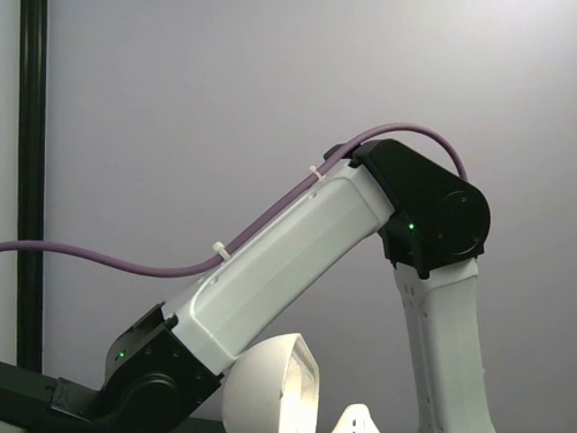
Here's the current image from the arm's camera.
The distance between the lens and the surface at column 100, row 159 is 913 millimetres.
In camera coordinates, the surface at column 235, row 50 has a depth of 831 millimetres.
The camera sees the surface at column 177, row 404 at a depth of 325 millimetres.
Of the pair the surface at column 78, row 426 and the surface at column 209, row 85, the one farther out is the surface at column 209, row 85.
